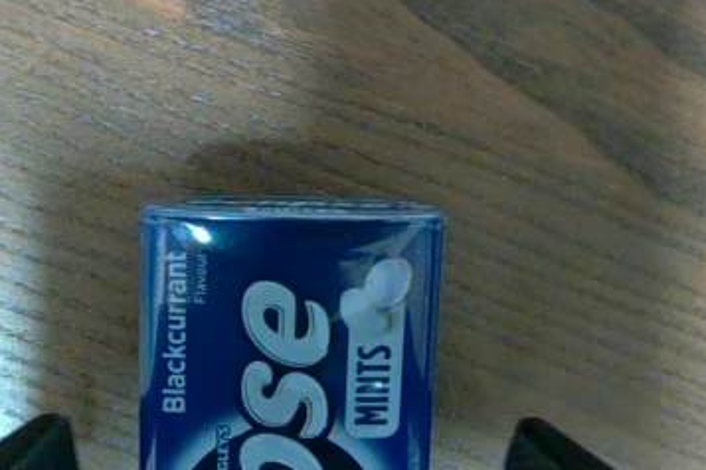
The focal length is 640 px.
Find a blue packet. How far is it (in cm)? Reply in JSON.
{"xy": [287, 283], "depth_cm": 7.3}
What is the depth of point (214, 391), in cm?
7.4
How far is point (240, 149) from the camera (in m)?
0.101
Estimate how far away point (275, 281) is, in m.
0.073
